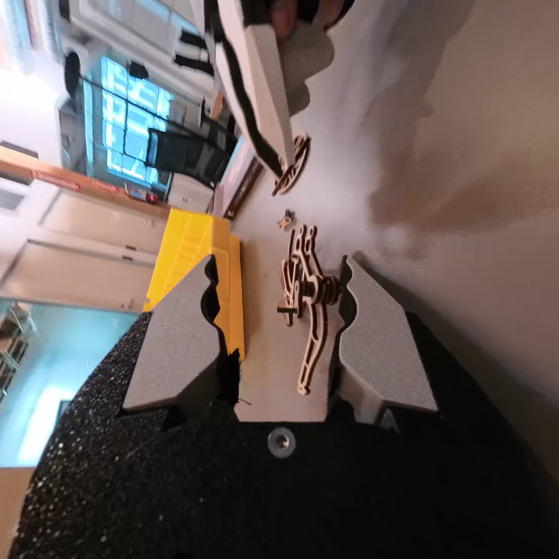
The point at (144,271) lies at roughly 4.20 meters from the camera.
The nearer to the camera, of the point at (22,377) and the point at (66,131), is the point at (22,377).
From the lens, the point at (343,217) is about 0.17 meters away.
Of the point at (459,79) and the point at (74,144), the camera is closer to the point at (459,79).
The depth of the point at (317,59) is 0.14 meters.
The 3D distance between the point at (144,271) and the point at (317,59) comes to 4.74 meters.
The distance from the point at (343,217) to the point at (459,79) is 0.09 meters.
